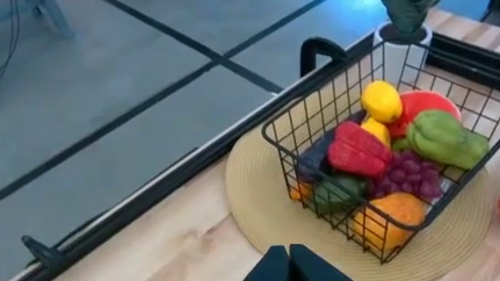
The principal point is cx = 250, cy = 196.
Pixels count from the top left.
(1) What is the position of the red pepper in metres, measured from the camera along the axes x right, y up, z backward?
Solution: [0.130, 0.057, -0.460]
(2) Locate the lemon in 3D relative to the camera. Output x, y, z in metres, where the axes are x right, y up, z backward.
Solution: [0.185, 0.135, -0.526]
